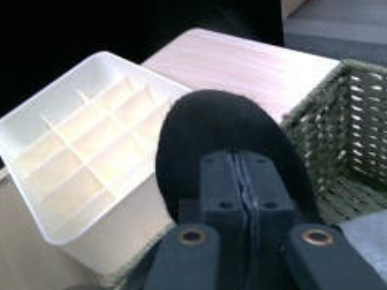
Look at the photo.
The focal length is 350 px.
- viewer distance to pixel 127,69: 48 centimetres
- pixel 220,0 observed depth: 150 centimetres
- 3D dist pixel 16,94 to pixel 127,69: 92 centimetres
- pixel 340,248 camera distance: 7 centimetres
